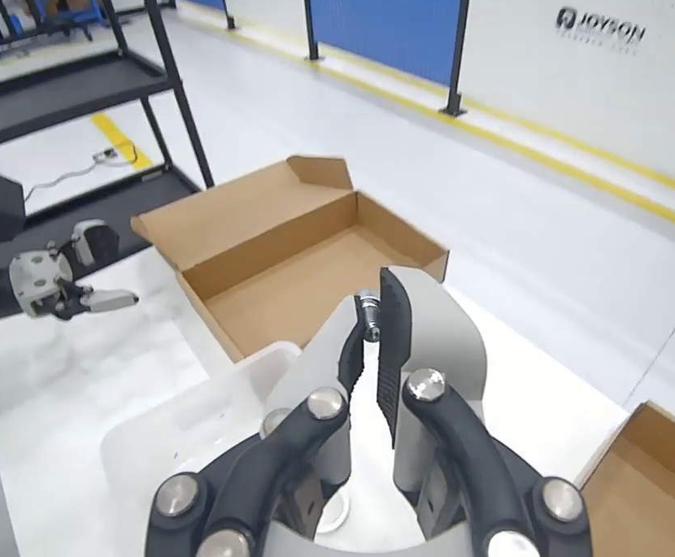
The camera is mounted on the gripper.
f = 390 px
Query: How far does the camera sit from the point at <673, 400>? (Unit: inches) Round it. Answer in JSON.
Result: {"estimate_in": 39}
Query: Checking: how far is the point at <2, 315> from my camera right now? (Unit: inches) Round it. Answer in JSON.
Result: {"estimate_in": 18}
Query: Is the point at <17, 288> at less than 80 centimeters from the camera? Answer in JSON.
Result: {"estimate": true}
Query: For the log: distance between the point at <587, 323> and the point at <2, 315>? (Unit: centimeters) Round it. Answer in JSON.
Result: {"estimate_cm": 139}
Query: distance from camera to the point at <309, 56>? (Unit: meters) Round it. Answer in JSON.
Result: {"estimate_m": 2.99}
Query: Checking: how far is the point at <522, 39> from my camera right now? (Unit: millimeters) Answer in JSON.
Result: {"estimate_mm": 1721}
